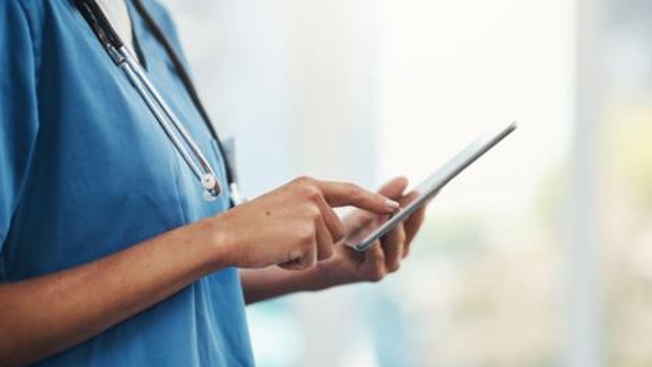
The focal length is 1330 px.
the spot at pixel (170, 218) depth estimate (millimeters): 1165
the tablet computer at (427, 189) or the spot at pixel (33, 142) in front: spot at pixel (33, 142)
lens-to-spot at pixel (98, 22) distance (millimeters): 1162
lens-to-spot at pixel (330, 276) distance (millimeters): 1436
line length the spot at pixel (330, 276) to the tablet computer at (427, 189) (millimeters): 197
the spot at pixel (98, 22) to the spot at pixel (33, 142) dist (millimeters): 133
